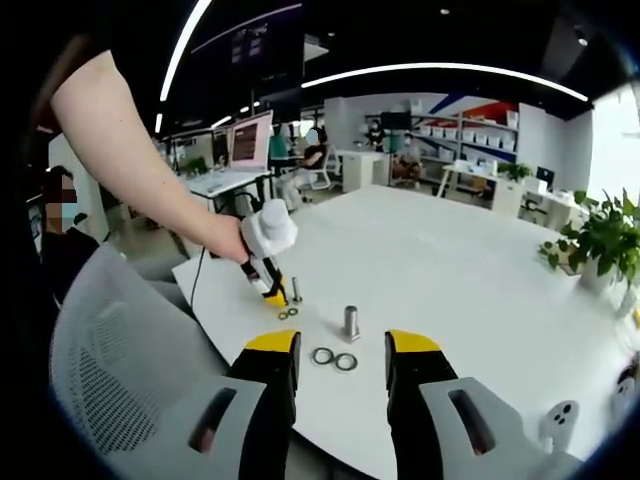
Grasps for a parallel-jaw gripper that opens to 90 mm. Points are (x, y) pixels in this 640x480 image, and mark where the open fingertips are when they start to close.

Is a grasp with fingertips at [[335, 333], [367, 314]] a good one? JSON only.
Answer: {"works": true}

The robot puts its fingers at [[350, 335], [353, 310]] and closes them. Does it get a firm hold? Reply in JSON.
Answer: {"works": true}

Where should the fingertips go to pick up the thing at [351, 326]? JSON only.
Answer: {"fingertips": [[337, 322], [362, 323]]}

